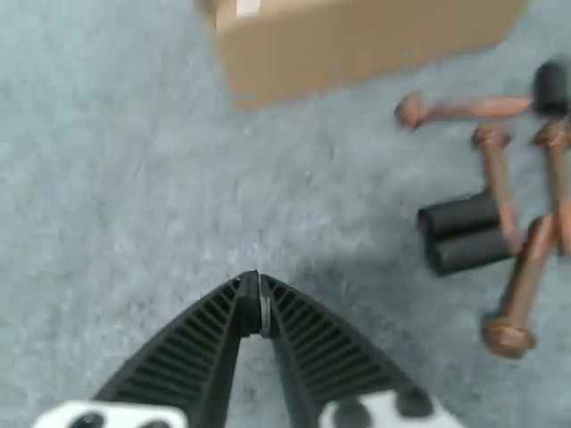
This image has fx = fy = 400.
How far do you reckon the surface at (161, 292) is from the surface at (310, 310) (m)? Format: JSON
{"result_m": 0.111}
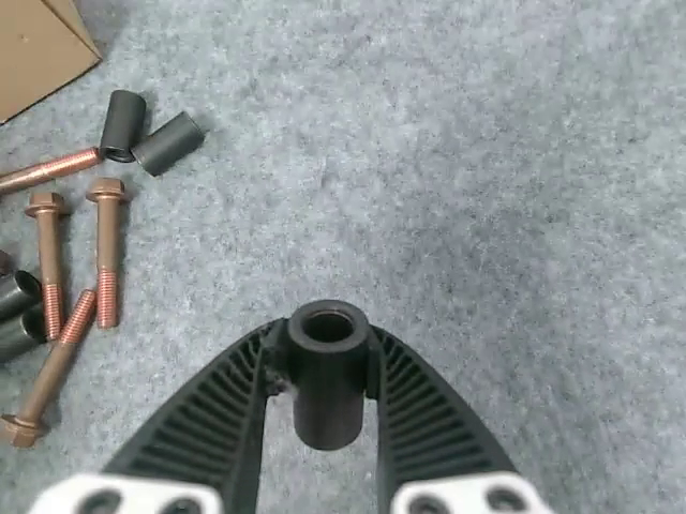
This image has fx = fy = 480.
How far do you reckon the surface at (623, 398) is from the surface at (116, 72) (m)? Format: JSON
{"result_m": 0.310}
